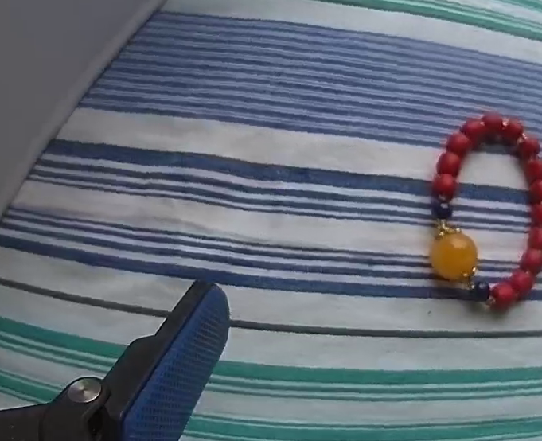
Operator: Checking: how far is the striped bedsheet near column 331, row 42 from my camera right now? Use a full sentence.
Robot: From the lens, the striped bedsheet near column 331, row 42 is about 19 centimetres away.
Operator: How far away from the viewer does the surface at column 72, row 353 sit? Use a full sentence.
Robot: In camera coordinates, the surface at column 72, row 353 has a depth of 16 centimetres.
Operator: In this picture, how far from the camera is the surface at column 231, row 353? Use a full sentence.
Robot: The surface at column 231, row 353 sits 16 centimetres from the camera.
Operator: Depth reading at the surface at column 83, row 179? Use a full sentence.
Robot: The distance from the camera to the surface at column 83, row 179 is 17 centimetres.
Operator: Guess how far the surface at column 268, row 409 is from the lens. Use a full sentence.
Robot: The surface at column 268, row 409 is at a depth of 15 centimetres.
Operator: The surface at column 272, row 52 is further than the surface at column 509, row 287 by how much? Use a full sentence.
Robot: From the viewpoint, the surface at column 272, row 52 is farther than the surface at column 509, row 287 by approximately 3 centimetres.
